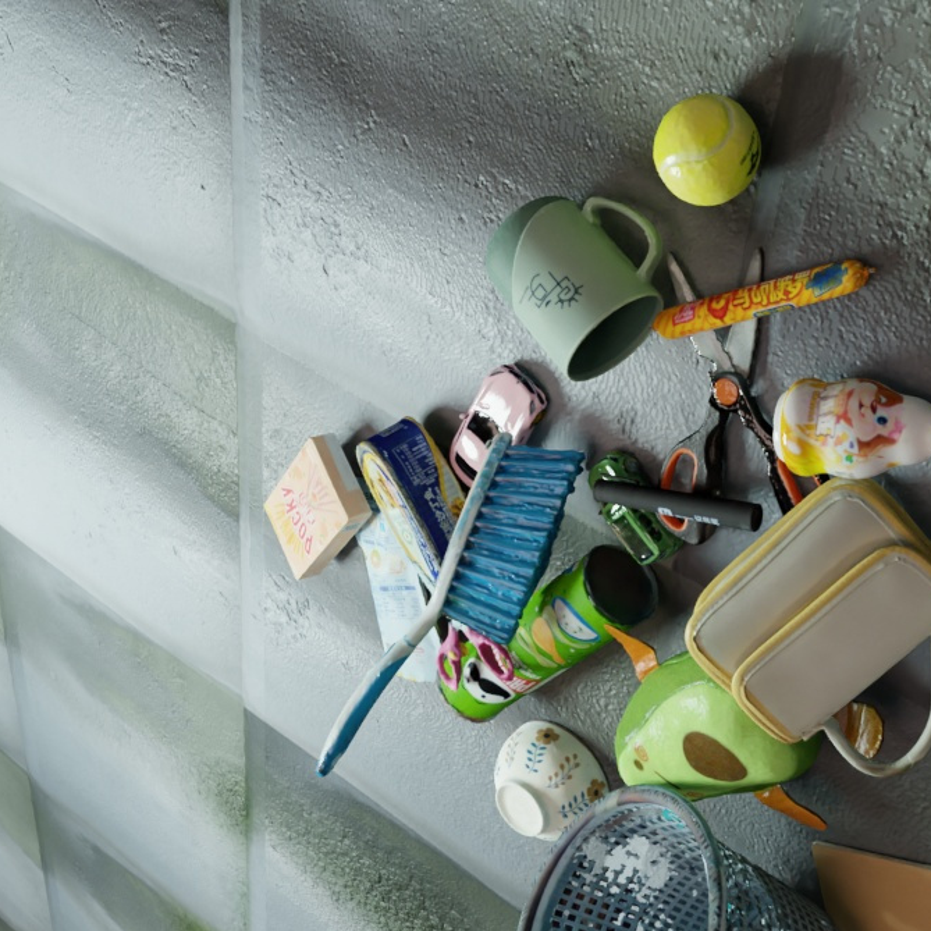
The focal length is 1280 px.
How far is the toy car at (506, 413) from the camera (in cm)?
101.5
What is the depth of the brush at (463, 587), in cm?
98.8
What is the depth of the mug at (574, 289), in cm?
86.5
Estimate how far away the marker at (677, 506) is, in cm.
90.6
